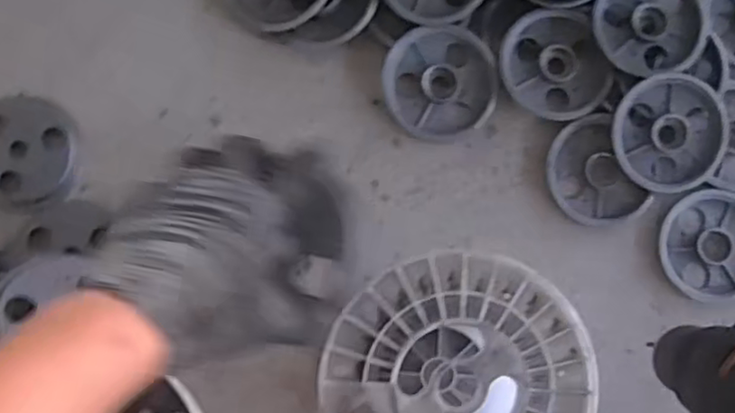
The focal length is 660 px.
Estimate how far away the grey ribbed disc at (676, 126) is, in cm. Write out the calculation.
Opposite edges: (669, 73), (669, 194)
Actual span ~ 13.2 cm
Span in the image = 194 - 73 = 121 px
Distance = focal length * actual span / span in the image = 660 * 13.2 / 121 = 72.0 cm
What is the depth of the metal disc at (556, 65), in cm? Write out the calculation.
Opposite edges: (499, 65), (612, 66)
Actual span ~ 12.3 cm
Span in the image = sqrt((612 - 499)**2 + (66 - 65)**2) = 113 px
Distance = focal length * actual span / span in the image = 660 * 12.3 / 113 = 71.8 cm
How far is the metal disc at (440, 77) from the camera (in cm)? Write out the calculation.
Opposite edges: (381, 83), (498, 84)
Actual span ~ 12.9 cm
Span in the image = sqrt((498 - 381)**2 + (84 - 83)**2) = 117 px
Distance = focal length * actual span / span in the image = 660 * 12.9 / 117 = 72.8 cm
